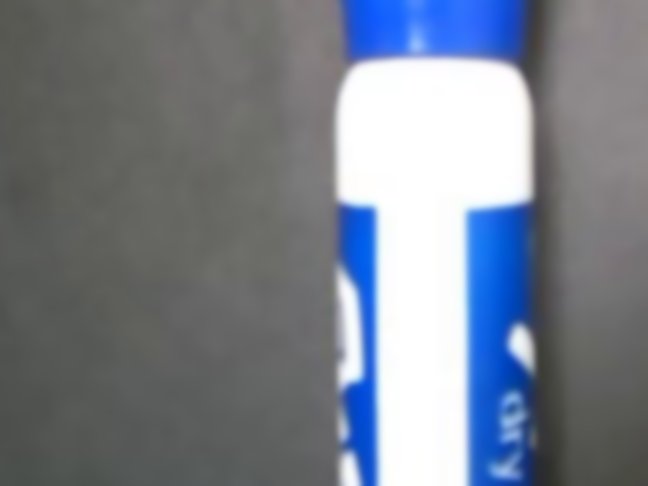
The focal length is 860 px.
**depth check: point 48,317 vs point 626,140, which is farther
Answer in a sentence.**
I think point 48,317.

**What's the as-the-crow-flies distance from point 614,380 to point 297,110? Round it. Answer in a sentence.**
They're about 4 centimeters apart.

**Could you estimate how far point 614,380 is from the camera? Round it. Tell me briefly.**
Maybe 8 centimeters.

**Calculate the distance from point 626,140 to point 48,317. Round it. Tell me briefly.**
Roughly 7 centimeters.

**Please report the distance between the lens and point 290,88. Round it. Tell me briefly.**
Roughly 9 centimeters from the viewpoint.

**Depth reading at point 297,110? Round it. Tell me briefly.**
Close to 9 centimeters.

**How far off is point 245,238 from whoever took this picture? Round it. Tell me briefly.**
Somewhere near 9 centimeters.

